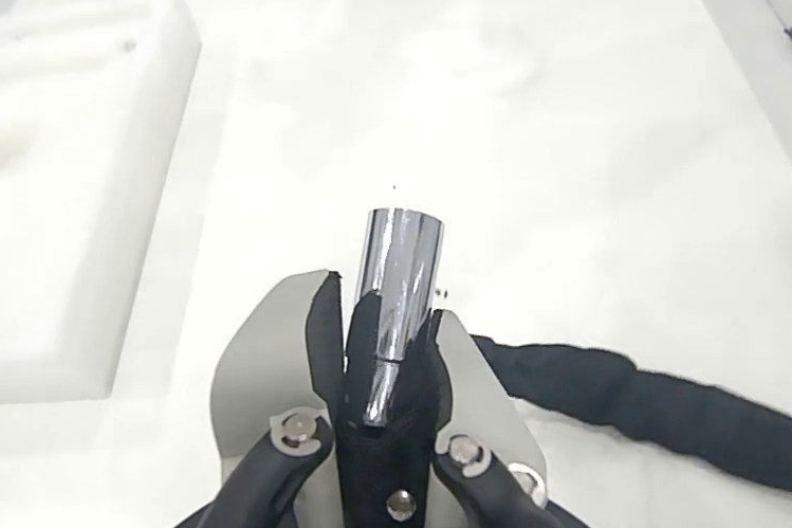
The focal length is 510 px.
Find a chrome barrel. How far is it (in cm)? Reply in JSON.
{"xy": [399, 267], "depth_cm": 12.2}
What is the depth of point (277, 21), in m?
0.40
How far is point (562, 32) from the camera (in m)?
0.35
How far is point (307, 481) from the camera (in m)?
0.09
